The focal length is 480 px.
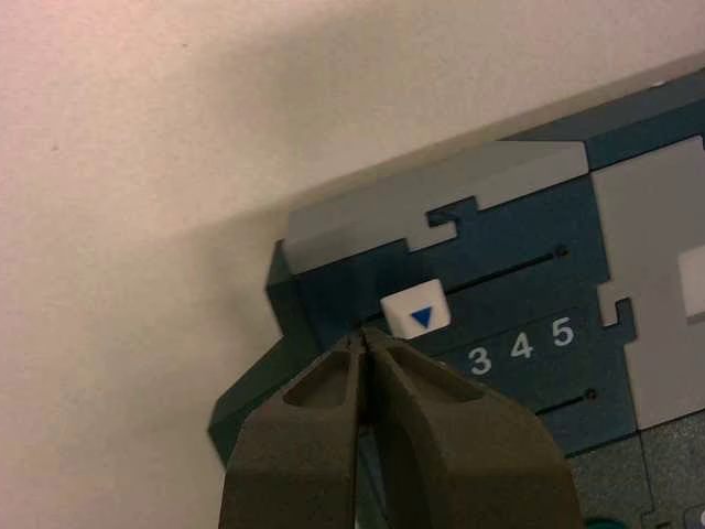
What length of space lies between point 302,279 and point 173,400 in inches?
5.48

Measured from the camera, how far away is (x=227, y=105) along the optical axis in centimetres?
21.5

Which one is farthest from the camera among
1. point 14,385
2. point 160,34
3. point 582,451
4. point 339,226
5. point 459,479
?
point 14,385

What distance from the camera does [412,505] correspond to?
0.101 meters

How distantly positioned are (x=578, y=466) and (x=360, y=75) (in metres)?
0.184

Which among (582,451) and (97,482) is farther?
(97,482)

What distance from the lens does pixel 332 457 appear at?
2.84 inches

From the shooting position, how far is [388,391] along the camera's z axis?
0.352 ft

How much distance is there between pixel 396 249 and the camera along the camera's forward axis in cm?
15.0

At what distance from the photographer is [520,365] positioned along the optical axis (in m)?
0.165

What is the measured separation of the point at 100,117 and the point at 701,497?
29.4 centimetres

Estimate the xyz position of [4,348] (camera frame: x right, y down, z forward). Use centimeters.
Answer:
(-17.4, 4.2, 22.9)

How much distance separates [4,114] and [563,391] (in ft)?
0.846

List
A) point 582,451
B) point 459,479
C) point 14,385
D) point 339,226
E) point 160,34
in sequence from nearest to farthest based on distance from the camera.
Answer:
point 459,479
point 339,226
point 582,451
point 160,34
point 14,385

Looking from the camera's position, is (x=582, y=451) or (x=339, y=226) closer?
(x=339, y=226)

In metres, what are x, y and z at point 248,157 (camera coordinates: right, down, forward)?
(-0.049, -0.050, 0.221)

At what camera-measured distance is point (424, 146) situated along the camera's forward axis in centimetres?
22.8

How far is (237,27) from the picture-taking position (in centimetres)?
20.8

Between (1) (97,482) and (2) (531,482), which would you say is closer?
(2) (531,482)

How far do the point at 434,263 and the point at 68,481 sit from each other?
9.26 inches

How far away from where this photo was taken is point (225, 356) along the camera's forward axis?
241 mm

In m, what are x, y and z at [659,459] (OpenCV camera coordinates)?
(0.114, 0.073, 0.181)
